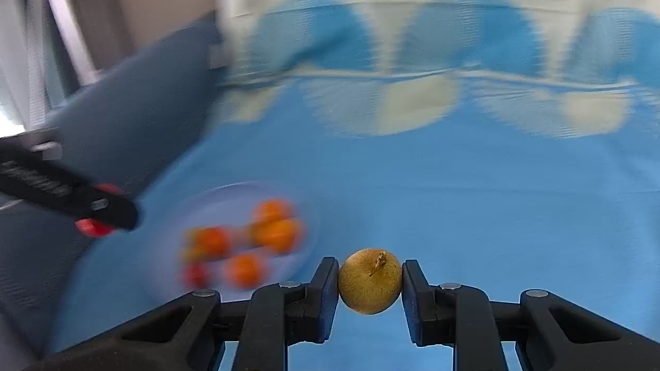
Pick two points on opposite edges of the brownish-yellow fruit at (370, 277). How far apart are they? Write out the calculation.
True size ≈ 2.3 cm
Edges: (370, 248), (370, 315)
Size in the image = 315 - 248 = 67 px
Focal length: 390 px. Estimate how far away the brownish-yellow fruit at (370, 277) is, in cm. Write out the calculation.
Distance = focal length · true size / size in the image = 390 · 2.3 / 67 = 13.4 cm
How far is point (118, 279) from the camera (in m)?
0.385
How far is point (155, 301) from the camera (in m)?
0.360
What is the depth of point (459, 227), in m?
0.410
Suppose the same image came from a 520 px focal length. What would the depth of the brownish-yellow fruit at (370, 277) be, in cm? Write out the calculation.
Distance = focal length · true size / size in the image = 520 · 2.3 / 67 = 17.9 cm
